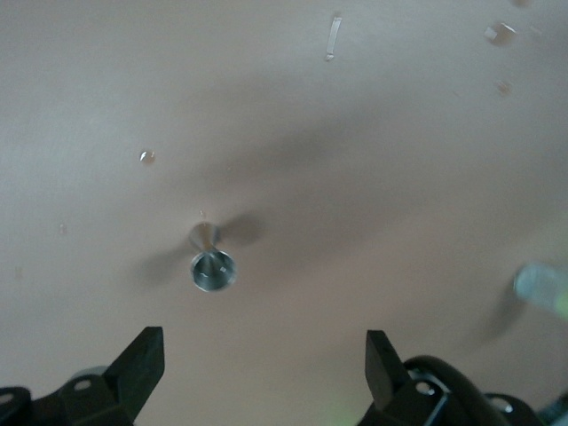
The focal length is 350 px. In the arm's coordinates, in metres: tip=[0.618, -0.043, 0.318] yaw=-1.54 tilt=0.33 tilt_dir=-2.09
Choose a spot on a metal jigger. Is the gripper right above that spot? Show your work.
Metal jigger: pixel (214, 270)
Going straight down, the gripper lands at: (212, 205)
Error right in the image ≈ -0.010 m
Error up in the image ≈ -0.047 m
Image right, in the arm's axes = (cos(yaw), sin(yaw)) = (cos(-1.54), sin(-1.54)) = (0.031, -1.000)
Image up, in the arm's axes = (-sin(yaw), cos(yaw)) = (1.000, 0.031)
Move = error right · image right + error up · image up = -0.010 · (0.031, -1.000) + (-0.047) · (1.000, 0.031) = (-0.047, 0.009) m
Goal = tip + move = (0.618, -0.043) + (-0.047, 0.009) = (0.571, -0.034) m
Length of the move = √((-0.047)² + 0.009²) = 0.048 m
Lined up (within 0.02 m)? 0.048 ≥ 0.02, so no
